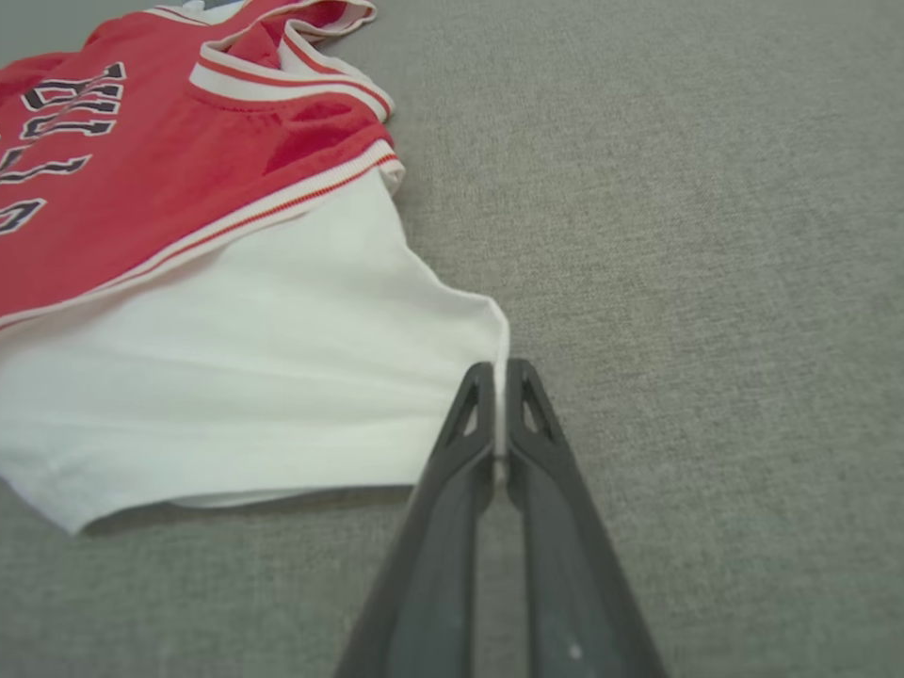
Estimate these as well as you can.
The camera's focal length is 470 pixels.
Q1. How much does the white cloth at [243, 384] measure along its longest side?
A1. About 126 millimetres.

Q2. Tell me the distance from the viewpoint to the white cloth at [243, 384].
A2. About 121 millimetres.

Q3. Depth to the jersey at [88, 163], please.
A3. About 185 millimetres.

